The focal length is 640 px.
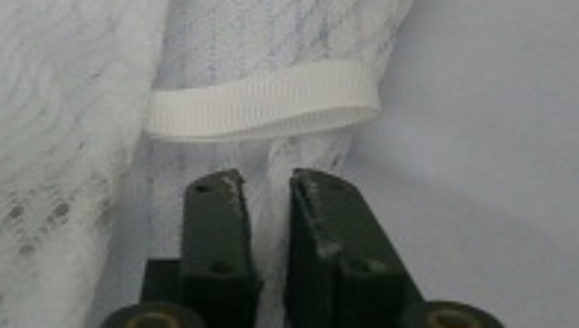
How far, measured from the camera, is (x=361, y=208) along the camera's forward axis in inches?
3.43

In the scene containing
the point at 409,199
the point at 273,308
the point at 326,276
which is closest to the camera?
the point at 326,276

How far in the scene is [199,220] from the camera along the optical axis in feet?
0.277

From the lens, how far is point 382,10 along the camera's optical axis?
121 mm

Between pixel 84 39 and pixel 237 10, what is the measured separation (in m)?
0.031

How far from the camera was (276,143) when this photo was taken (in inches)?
4.20

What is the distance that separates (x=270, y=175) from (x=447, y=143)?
0.038 meters

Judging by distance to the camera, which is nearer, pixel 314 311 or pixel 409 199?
pixel 314 311

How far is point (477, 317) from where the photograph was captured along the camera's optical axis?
71 mm

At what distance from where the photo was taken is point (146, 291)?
0.080 metres

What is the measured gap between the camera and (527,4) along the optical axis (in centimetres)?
13.3

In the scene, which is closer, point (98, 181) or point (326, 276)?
point (326, 276)

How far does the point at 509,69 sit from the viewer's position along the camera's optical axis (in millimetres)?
127

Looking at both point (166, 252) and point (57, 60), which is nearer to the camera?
point (166, 252)

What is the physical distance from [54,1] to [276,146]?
6.3 cm

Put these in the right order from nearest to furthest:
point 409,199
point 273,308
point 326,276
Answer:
point 326,276, point 273,308, point 409,199

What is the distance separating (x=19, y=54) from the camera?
126mm

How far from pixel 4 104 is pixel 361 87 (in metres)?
0.067

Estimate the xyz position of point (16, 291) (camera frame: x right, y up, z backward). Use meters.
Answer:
(-0.044, -0.020, -0.098)

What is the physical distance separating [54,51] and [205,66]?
1.24 inches

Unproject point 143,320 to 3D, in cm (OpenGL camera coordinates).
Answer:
(-1.6, -1.7, -6.7)

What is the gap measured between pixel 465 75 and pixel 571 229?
35 mm

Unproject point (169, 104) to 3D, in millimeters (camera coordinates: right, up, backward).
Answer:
(-21, 10, -112)
